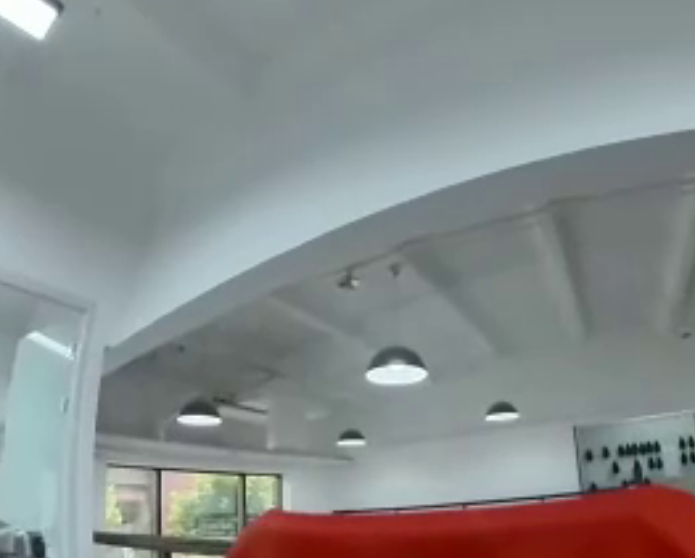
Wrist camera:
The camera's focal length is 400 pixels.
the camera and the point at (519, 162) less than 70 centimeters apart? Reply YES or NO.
NO.
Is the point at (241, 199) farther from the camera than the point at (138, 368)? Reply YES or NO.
NO.
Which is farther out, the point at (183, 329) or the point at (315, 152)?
point at (183, 329)
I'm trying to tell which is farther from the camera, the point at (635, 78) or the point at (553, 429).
point at (553, 429)
